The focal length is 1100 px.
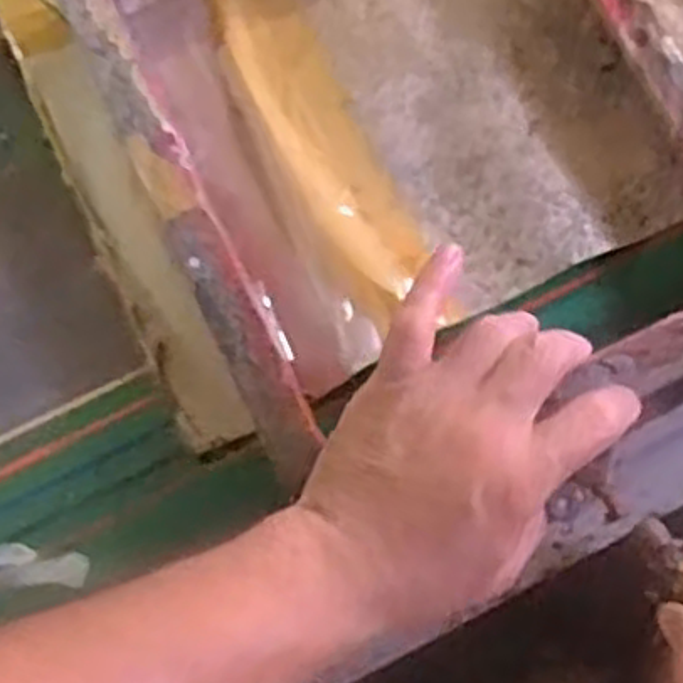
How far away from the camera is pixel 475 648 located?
53.85 inches

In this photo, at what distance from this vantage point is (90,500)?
565 millimetres

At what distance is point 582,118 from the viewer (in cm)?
57.7

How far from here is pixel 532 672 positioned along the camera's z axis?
4.514ft

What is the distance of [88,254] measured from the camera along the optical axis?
599 mm

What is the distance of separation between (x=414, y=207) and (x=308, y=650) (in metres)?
0.250

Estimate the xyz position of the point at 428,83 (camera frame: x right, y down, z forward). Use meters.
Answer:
(0.049, -0.136, 0.598)

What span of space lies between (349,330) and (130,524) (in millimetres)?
144

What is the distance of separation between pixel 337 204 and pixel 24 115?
0.596 feet

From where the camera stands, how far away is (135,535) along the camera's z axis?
56.1cm

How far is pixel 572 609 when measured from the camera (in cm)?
138.2

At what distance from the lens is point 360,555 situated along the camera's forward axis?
432 mm

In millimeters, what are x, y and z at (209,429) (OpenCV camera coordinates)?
(-63, 45, 562)

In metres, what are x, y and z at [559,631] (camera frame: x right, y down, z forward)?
(0.283, 0.379, 1.376)

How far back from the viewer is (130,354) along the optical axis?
578 millimetres

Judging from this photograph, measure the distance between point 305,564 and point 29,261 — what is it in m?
0.260

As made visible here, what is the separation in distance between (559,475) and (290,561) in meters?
0.113
